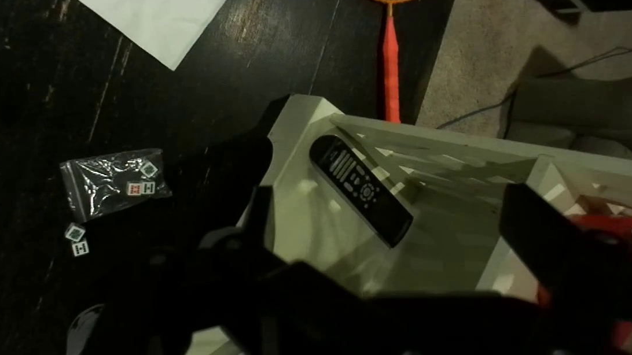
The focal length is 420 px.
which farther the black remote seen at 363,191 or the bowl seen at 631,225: The black remote.
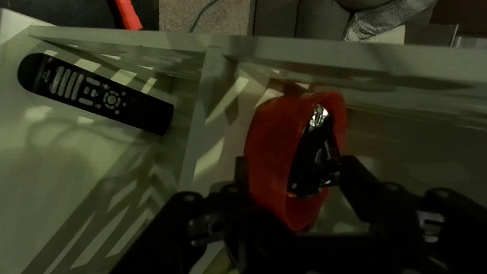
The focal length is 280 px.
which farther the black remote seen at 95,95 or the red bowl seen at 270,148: The black remote.
